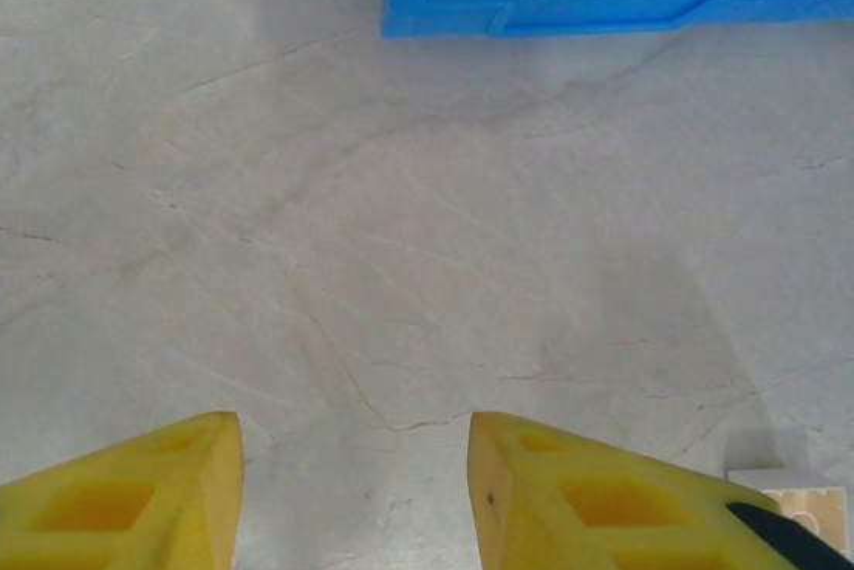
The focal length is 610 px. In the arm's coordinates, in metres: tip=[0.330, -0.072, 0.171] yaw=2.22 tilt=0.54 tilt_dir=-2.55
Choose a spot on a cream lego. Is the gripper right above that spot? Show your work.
Cream lego: at (792, 501)
Going straight down, the gripper lands at: (338, 337)
Gap right in the image ~ 0.170 m
Gap up in the image ~ -0.062 m
Image right, in the arm's axes = (cos(yaw), sin(yaw)) = (cos(2.22), sin(2.22)) = (-0.605, 0.797)
Image up, in the arm's axes = (-sin(yaw), cos(yaw)) = (-0.797, -0.605)
Move = gap right * image right + gap up * image up = 0.170 * (-0.605, 0.797) + (-0.062) * (-0.797, -0.605) = (-0.053, 0.173) m
Target = tip + move = (0.330, -0.072) + (-0.053, 0.173) = (0.277, 0.101) m
Distance to move = sqrt((-0.053)**2 + 0.173**2) = 0.181 m
Lined up (within 0.02 m)? 0.181 >= 0.02, so no
